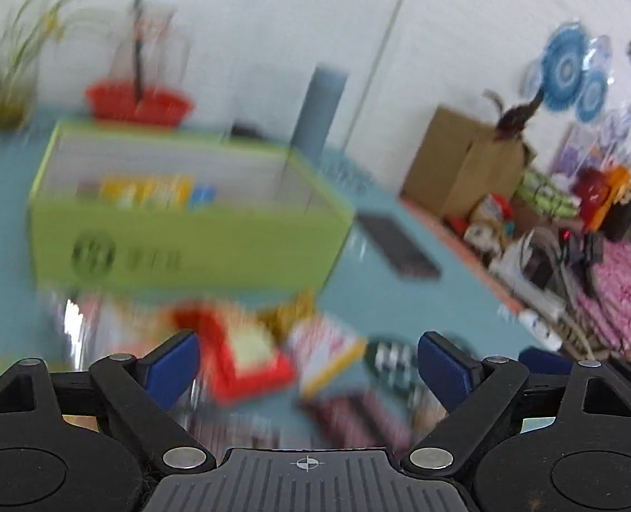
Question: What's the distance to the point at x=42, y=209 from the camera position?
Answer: 253 mm

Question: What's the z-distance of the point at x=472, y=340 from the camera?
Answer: 451 mm

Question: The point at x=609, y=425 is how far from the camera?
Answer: 61 mm

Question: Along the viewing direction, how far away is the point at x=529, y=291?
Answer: 769 mm

